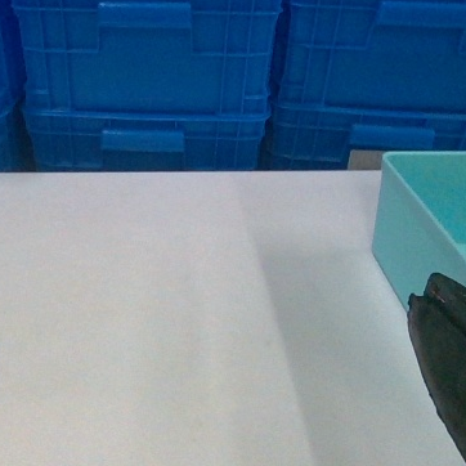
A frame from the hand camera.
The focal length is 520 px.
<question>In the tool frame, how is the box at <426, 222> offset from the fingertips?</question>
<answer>7.4 inches to the right / 6.2 inches down / 9.1 inches forward</answer>
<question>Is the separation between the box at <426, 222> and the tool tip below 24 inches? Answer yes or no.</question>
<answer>yes</answer>
